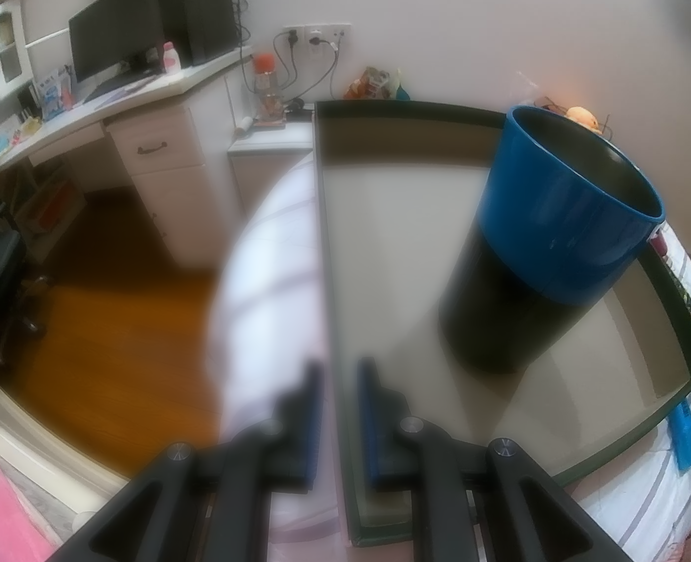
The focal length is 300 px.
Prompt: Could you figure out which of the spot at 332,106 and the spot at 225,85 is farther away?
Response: the spot at 225,85

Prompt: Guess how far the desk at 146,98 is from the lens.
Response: 0.552 meters

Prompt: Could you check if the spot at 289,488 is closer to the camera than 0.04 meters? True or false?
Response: false

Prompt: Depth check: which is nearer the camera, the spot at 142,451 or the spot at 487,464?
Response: the spot at 487,464

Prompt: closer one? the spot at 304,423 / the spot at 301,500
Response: the spot at 304,423

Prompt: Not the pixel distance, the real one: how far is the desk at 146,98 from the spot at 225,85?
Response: 0.293 meters

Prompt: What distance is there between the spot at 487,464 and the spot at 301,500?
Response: 0.088 meters

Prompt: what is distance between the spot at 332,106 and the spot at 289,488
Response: 0.261 meters

